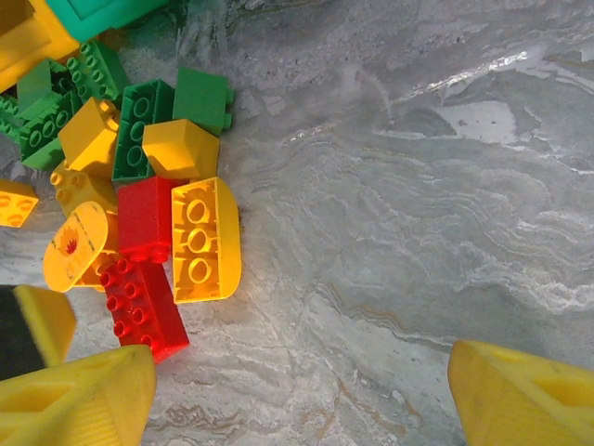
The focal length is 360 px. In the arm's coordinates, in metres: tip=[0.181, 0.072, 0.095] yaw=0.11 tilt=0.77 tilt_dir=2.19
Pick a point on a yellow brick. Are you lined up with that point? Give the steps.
Yellow brick: pixel (182, 150)
Spot straight below the gripper: (379, 332)
Error right in the image ≈ -0.097 m
Error up in the image ≈ 0.098 m
Image right, in the arm's axes = (cos(yaw), sin(yaw)) = (cos(0.11), sin(0.11)) = (0.994, 0.110)
Image up, in the arm's axes = (-sin(yaw), cos(yaw)) = (-0.110, 0.994)
Move = error right × image right + error up × image up = -0.097 × (0.994, 0.110) + 0.098 × (-0.110, 0.994) = (-0.107, 0.087) m
Goal = tip + move = (0.181, 0.072) + (-0.107, 0.087) = (0.074, 0.159) m
Length of the move = √((-0.107)² + 0.087²) = 0.138 m
Lined up (within 0.02 m)? 0.138 ≥ 0.02, so no
